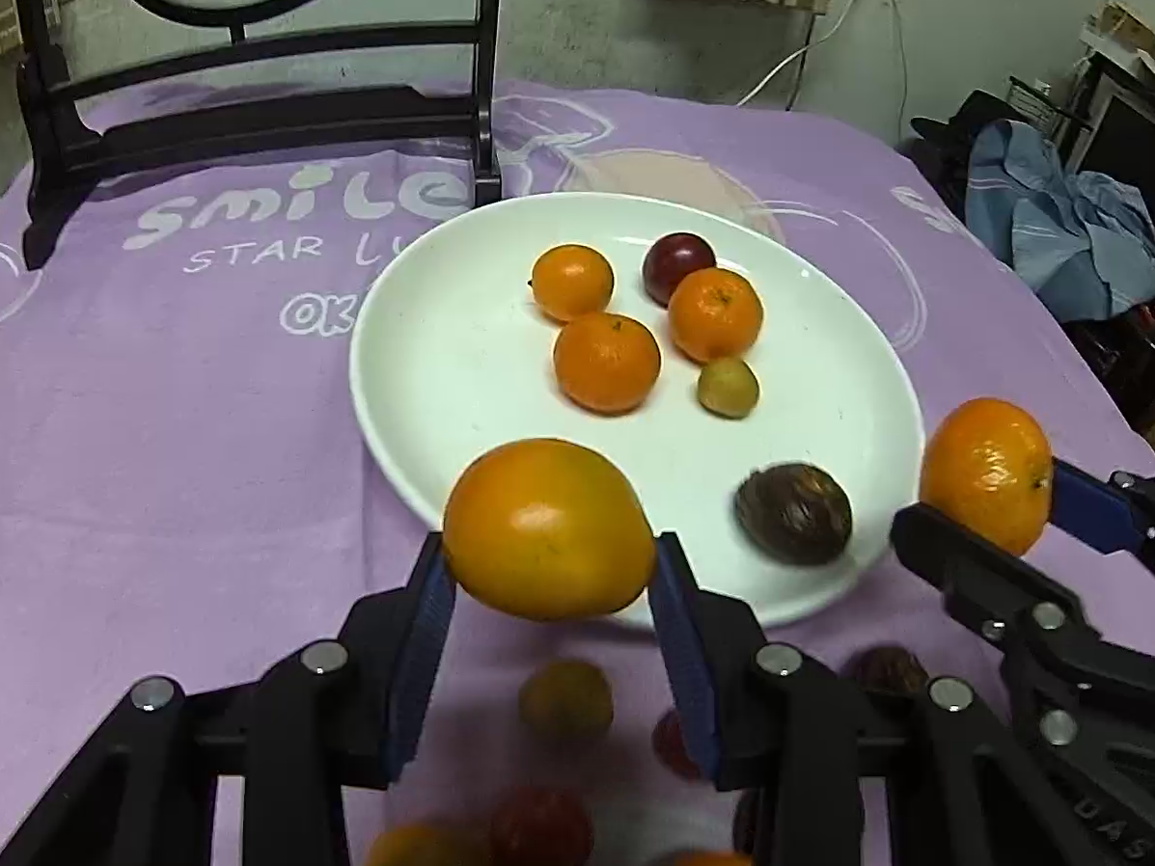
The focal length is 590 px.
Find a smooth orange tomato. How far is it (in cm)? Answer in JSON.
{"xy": [550, 528], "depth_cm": 10.0}
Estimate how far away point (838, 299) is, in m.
0.296
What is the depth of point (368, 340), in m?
0.233
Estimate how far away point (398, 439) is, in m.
0.210
